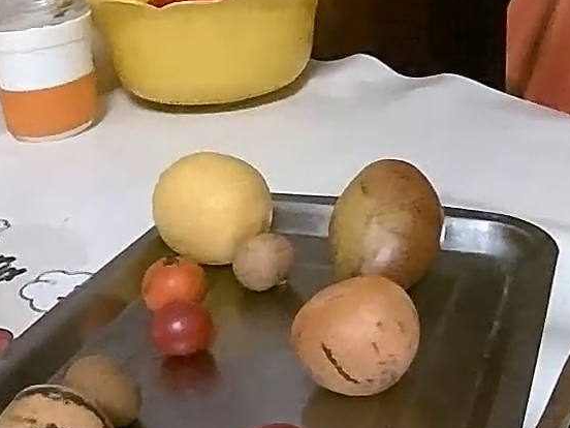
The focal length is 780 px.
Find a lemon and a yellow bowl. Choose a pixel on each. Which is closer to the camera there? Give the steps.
Lemon: at (211, 202), depth ≈ 35.9 cm
Yellow bowl: at (240, 48), depth ≈ 57.0 cm
Comparison: 35.9 < 57.0
Answer: lemon
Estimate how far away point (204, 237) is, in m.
0.361
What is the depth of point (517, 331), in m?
0.292
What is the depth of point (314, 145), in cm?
53.6
